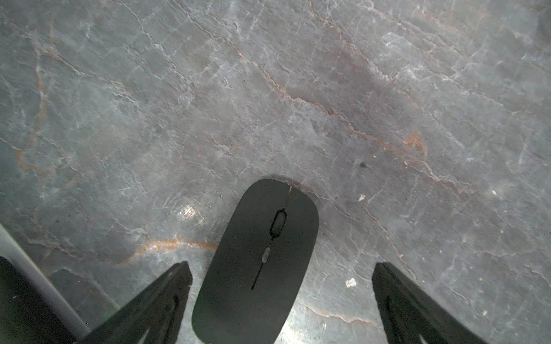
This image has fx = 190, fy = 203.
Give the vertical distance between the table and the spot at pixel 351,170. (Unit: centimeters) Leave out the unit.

0.0

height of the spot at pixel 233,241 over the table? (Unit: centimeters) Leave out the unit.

2.1

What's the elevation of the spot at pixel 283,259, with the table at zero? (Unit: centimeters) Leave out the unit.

2.3

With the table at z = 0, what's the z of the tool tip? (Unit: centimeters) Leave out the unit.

4.5

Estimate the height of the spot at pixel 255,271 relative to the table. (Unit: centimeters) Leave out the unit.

2.4

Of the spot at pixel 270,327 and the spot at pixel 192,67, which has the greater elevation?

spot at pixel 270,327

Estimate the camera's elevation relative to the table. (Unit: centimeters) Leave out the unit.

14.3

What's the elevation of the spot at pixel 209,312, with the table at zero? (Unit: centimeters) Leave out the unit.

1.9

